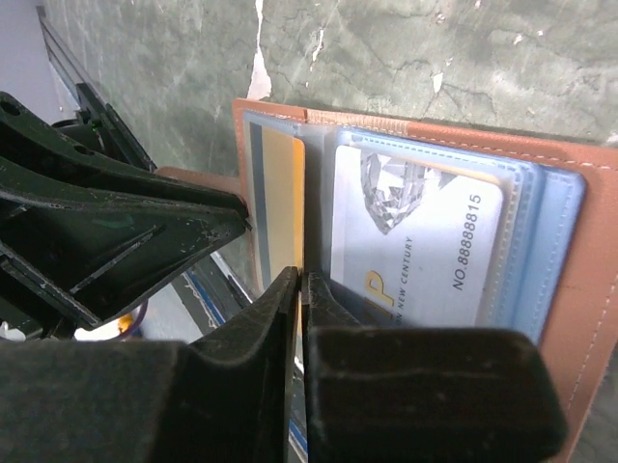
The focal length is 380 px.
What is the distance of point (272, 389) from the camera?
0.063m

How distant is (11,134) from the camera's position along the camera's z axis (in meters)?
0.159

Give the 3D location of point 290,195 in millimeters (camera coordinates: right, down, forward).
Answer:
(-10, -13, 150)

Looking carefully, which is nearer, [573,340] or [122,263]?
[573,340]

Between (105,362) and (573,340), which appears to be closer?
(105,362)

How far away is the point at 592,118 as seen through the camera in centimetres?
7.4

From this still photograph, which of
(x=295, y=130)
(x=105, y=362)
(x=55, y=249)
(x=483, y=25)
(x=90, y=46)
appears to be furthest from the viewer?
(x=90, y=46)

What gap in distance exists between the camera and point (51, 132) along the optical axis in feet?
0.572

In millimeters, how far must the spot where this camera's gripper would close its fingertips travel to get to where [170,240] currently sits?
71

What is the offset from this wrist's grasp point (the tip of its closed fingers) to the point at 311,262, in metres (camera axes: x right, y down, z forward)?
(0.001, -0.003, 0.004)

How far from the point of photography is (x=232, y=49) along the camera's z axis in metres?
0.169

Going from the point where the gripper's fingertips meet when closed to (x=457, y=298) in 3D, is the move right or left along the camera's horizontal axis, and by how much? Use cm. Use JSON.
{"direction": "right", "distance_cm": 4.1}

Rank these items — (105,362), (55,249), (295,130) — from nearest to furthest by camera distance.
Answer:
1. (105,362)
2. (295,130)
3. (55,249)

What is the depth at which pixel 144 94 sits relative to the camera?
28.1cm

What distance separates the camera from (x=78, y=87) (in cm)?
41.4

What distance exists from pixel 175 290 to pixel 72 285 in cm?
20.8

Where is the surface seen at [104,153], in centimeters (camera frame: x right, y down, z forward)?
(-20.3, -7.2, 36.2)

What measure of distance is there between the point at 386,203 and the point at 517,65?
0.047 m

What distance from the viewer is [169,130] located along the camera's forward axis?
0.864 feet

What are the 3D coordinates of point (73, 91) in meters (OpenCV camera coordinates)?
(-0.316, -0.180, 0.490)

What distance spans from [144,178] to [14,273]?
6.4 cm

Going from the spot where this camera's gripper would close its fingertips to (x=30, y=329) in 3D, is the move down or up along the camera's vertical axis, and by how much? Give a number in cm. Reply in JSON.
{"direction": "down", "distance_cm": 2.7}

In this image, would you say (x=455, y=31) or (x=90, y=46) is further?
(x=90, y=46)

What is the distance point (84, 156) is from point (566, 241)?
0.623ft

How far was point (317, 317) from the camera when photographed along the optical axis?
0.093m

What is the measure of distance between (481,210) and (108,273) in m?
0.163
